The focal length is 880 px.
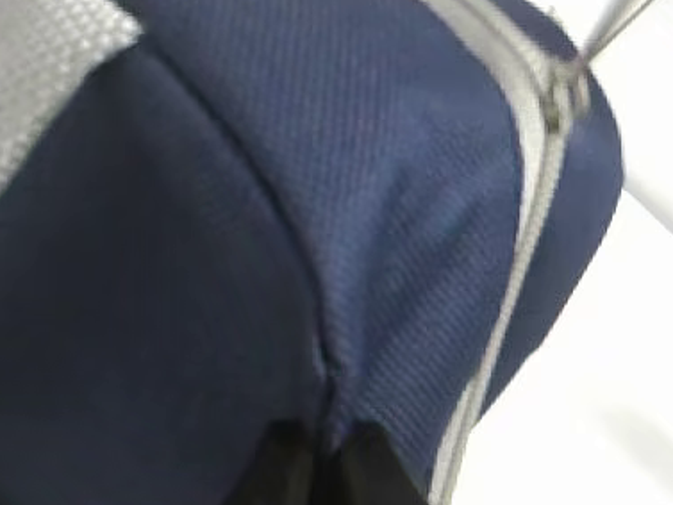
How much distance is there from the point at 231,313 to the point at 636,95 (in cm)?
68.7

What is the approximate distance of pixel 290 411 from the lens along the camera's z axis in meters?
0.110

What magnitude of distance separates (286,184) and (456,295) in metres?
0.030

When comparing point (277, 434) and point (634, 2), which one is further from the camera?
point (634, 2)

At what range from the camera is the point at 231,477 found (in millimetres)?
118

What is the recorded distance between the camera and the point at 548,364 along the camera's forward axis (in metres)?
0.527

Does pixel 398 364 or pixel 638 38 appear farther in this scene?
pixel 638 38

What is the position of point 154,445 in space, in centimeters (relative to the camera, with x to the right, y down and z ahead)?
(-2.6, 2.7, 12.2)

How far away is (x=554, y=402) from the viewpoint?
0.508 meters

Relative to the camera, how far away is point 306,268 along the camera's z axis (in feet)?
0.341

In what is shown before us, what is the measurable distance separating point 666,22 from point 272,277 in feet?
2.221

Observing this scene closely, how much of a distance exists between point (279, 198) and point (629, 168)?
704 mm

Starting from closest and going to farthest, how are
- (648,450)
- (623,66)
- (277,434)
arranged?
(277,434) → (648,450) → (623,66)

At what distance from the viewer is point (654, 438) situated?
0.540m

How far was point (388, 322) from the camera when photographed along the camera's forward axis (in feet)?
0.365

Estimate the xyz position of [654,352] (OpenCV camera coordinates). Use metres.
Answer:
(0.215, 0.068, 0.601)

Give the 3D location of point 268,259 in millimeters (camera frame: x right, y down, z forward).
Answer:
(-8, 1, 106)

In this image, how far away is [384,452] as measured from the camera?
0.106 metres

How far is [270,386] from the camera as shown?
0.110 meters

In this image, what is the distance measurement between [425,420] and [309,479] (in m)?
0.023

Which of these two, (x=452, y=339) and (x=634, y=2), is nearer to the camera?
(x=452, y=339)

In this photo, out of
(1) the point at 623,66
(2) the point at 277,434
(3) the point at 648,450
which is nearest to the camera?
(2) the point at 277,434
